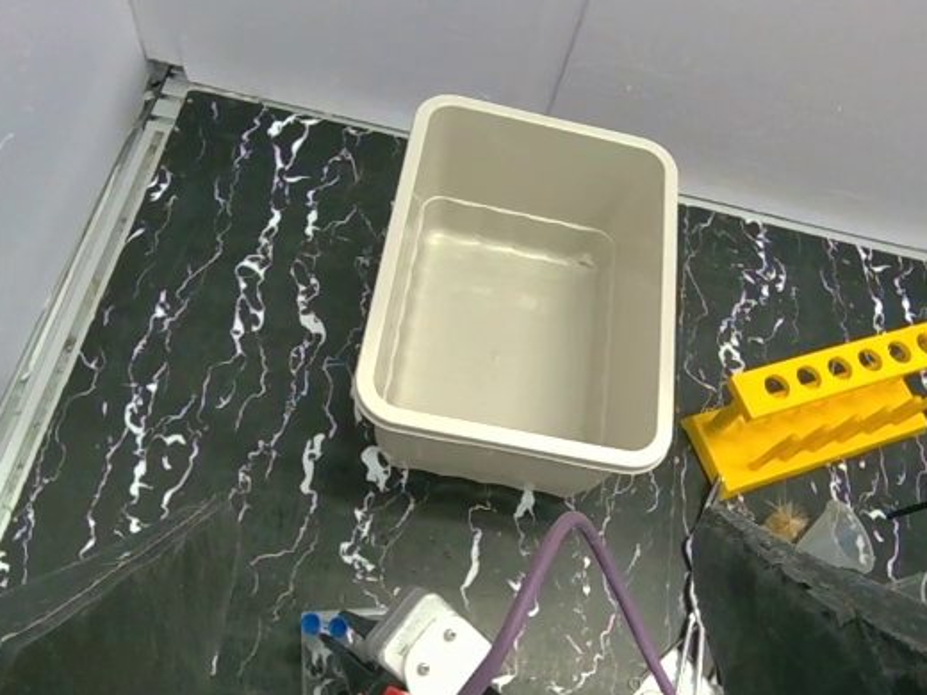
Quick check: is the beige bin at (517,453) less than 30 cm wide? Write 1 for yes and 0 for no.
1

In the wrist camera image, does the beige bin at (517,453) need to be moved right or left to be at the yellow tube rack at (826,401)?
right

